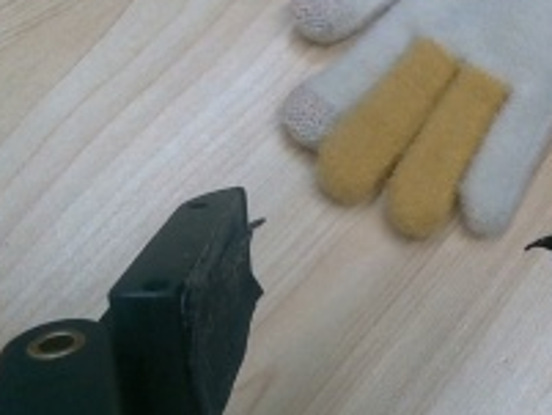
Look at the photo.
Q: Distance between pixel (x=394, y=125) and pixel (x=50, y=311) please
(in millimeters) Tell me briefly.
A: Around 116 millimeters, point to point.
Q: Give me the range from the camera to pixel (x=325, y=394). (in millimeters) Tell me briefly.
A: Approximately 166 millimeters.
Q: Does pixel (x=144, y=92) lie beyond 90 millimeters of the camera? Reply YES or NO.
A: YES
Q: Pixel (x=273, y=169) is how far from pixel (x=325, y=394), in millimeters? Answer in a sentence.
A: It's about 74 millimeters.
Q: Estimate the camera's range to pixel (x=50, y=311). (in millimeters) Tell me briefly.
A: Roughly 174 millimeters from the viewpoint.
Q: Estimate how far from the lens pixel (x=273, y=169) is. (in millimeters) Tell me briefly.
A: Estimated at 197 millimeters.
